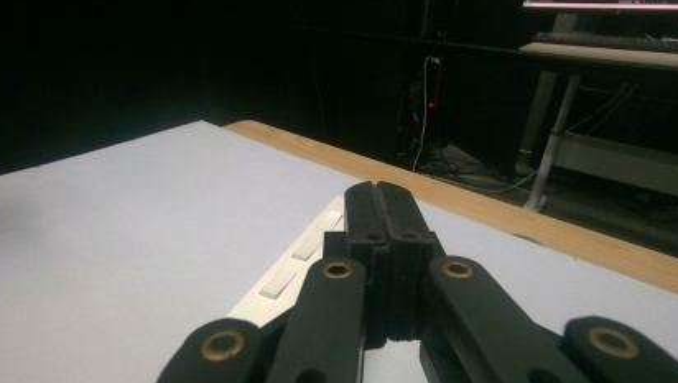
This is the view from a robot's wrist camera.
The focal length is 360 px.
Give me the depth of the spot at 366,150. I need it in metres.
Estimated at 1.822 metres.
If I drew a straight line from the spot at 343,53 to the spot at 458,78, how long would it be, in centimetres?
Just about 78.9 centimetres.
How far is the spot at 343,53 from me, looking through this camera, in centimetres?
The depth is 157.9 centimetres.
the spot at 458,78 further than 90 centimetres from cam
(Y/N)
Y
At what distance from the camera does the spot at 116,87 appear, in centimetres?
Maybe 77.5 centimetres.
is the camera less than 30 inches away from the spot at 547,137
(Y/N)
N
